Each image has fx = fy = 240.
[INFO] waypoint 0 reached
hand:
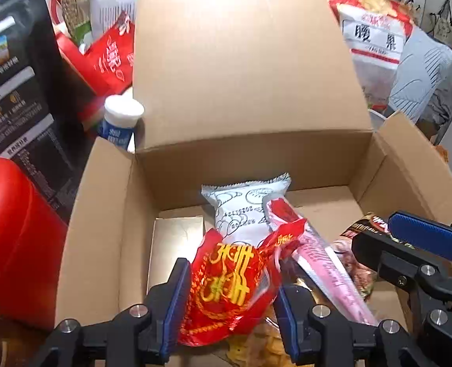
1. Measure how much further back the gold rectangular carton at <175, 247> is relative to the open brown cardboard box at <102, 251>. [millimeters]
65 millimetres.
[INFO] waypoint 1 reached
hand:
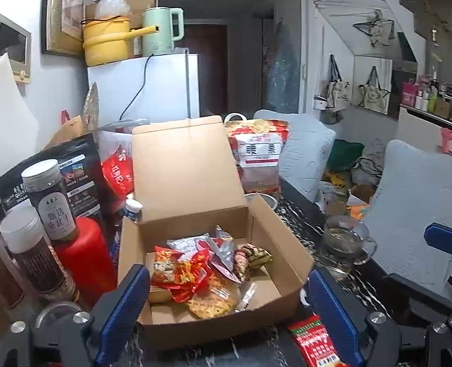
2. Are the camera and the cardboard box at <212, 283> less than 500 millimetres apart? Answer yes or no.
Yes.
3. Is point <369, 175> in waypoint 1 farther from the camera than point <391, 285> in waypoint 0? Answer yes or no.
Yes.
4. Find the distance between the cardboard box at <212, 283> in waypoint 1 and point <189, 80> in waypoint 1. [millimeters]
940 millimetres.
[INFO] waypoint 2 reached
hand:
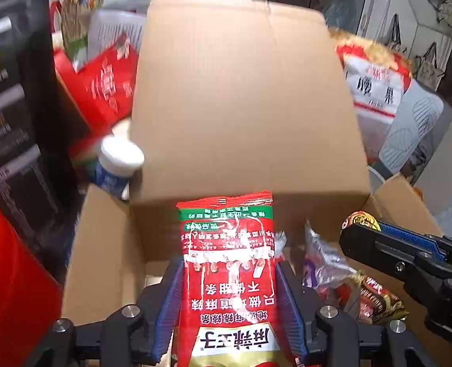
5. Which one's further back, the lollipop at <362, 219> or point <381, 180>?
Point <381, 180>.
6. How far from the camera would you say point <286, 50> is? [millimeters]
231 millimetres.
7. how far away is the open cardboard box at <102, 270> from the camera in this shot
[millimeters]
118 millimetres.
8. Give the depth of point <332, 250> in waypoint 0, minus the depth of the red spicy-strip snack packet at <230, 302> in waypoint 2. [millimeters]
62 millimetres.
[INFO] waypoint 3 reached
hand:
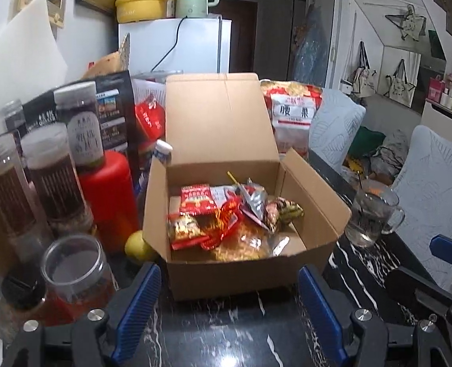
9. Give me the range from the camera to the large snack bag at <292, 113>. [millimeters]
585 millimetres.
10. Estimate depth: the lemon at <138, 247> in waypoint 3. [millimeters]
328 millimetres.
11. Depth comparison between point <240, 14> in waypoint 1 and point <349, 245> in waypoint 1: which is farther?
Point <240, 14> in waypoint 1.
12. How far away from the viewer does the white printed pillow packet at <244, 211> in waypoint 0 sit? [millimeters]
200 millimetres.
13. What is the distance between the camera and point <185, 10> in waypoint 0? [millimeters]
208 millimetres.
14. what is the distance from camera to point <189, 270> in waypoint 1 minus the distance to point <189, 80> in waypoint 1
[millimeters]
-658 millimetres.
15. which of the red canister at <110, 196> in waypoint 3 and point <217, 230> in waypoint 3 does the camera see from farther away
Point <217, 230> in waypoint 3.
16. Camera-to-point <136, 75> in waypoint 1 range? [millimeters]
946 millimetres.
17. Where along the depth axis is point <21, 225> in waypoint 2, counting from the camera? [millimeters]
139 millimetres.
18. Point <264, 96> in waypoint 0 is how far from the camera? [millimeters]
205 millimetres.
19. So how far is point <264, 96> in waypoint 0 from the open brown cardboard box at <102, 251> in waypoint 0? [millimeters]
177 millimetres.
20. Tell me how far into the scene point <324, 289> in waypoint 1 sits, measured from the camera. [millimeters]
92 millimetres.
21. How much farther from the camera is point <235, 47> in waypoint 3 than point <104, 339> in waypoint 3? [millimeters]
3379 millimetres.
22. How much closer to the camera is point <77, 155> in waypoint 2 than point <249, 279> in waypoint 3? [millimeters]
126 millimetres.
